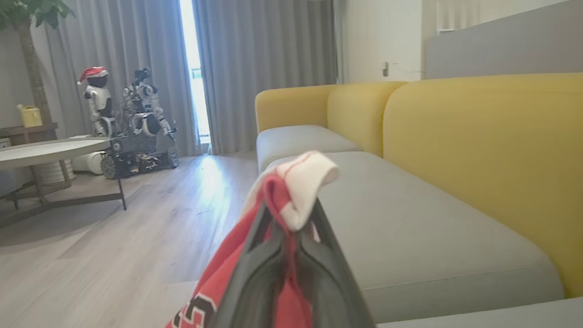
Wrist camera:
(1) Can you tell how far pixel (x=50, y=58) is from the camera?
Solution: approx. 3.36 m
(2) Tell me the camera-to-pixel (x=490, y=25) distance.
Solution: approx. 1.30 m
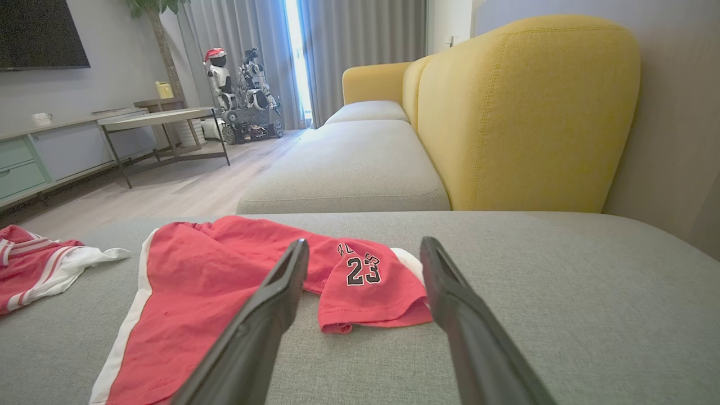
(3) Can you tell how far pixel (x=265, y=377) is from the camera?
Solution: approx. 0.07 m
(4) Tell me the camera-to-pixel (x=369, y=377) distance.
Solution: approx. 0.22 m
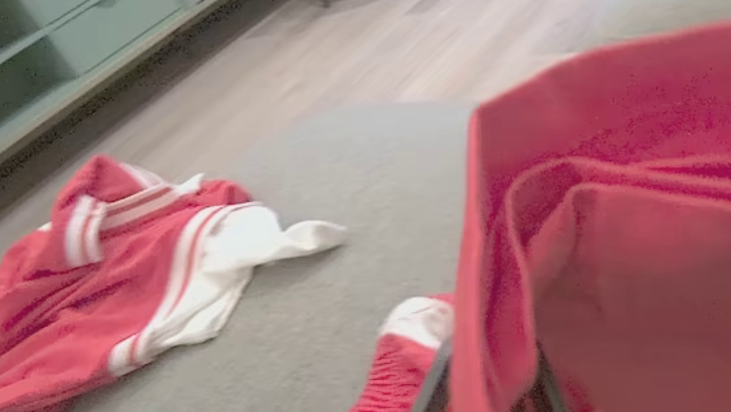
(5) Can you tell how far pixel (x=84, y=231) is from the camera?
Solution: approx. 0.40 m
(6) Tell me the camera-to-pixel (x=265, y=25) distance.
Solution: approx. 2.51 m
